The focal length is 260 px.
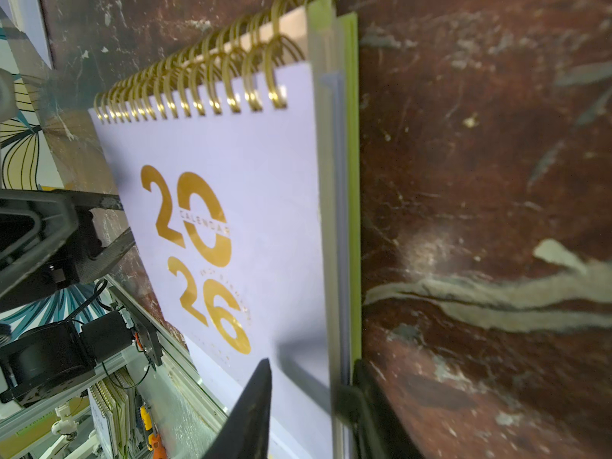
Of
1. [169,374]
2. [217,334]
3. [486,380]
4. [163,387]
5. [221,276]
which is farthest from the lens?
[163,387]

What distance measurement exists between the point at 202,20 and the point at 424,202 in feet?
0.43

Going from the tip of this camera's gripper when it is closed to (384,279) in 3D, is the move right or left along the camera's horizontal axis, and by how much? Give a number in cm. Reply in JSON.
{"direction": "right", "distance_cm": 2.9}

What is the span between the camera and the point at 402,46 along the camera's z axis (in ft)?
0.24

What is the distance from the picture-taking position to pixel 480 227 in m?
0.07

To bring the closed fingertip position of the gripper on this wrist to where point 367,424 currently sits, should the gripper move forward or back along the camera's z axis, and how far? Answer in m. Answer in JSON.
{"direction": "back", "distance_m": 0.024}

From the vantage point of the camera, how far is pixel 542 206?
6.5 centimetres

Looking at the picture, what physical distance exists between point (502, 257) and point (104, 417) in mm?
906

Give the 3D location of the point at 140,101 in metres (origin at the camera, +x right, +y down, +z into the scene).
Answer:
(-0.070, -0.051, 0.110)

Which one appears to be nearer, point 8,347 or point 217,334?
point 217,334

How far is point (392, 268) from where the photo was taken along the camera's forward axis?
0.10 meters

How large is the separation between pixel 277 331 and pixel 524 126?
0.10 m

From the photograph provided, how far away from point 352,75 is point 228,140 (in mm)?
44

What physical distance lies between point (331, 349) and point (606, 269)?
0.07 meters

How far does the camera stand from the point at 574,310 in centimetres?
6.7

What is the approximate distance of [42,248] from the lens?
0.12 m

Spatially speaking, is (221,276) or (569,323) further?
(221,276)

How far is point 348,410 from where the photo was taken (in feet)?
0.30

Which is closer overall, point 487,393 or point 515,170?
point 515,170

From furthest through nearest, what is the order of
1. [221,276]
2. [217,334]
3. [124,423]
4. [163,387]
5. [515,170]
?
[124,423] → [163,387] → [217,334] → [221,276] → [515,170]

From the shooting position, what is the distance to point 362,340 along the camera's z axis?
12.1 cm

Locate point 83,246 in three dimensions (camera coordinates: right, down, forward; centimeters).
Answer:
(-16.1, 1.2, 19.0)

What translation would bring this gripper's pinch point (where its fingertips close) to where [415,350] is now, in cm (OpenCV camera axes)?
(4.2, -0.4, 0.8)

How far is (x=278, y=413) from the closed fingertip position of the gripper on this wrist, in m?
0.05

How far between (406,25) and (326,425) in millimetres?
130

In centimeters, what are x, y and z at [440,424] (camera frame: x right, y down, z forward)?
(5.6, 7.5, 10.7)

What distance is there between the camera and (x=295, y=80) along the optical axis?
64 millimetres
